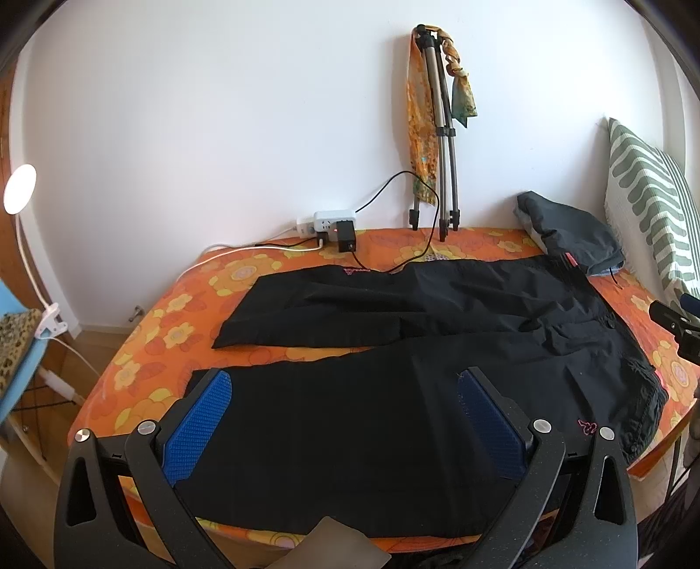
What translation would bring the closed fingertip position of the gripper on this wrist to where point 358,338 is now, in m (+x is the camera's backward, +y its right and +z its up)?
(-0.185, 0.017, -0.024)

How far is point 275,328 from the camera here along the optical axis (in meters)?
0.341

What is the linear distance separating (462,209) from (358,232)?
25.7 cm

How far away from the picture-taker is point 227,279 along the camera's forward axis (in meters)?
0.506

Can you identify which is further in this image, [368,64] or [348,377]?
[368,64]

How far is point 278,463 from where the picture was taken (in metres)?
0.196

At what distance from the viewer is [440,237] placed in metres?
0.534

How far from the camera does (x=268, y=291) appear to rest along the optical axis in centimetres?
43.5

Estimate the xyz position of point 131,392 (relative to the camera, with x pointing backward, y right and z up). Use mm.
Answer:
(-270, -300, -147)

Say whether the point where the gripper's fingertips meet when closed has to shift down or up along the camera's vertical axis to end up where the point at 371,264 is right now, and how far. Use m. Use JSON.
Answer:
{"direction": "up", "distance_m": 0.077}

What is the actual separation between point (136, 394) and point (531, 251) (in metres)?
0.752

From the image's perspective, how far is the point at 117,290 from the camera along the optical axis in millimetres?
791

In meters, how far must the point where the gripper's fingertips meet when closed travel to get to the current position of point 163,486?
0.100

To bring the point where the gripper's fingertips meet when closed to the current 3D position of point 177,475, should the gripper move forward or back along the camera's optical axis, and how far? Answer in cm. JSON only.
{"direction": "back", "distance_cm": 7.2}

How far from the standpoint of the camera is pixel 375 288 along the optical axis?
39.0 cm

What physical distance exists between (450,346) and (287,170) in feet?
1.628

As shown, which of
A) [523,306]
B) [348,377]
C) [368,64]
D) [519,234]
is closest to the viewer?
[348,377]

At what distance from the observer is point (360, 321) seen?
1.093 ft

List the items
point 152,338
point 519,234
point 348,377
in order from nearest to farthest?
point 348,377, point 152,338, point 519,234

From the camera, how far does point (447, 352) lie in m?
0.265

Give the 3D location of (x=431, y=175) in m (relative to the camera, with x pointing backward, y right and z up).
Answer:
(-0.525, 0.185, 0.241)

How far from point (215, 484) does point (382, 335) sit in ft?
0.792

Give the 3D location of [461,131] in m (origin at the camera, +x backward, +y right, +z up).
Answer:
(-0.482, 0.256, 0.341)

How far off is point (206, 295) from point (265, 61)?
0.516m

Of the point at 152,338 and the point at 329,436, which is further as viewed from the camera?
the point at 152,338

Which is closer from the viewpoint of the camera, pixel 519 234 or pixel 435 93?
pixel 435 93

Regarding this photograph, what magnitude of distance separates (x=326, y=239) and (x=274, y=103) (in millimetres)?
330
